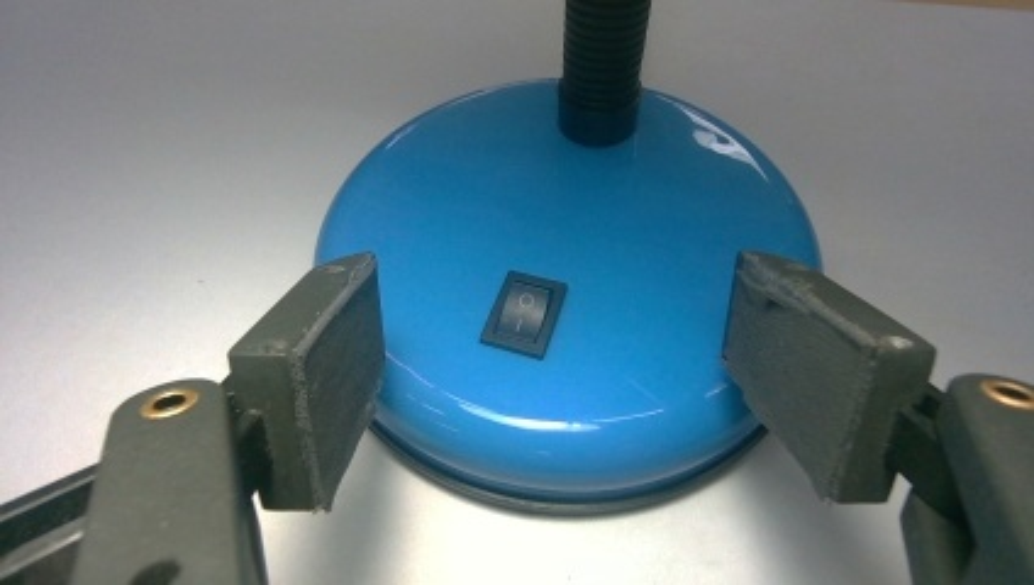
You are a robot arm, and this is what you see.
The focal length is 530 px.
- the black rocker switch located at 525,310 aperture needed: 1.4 centimetres
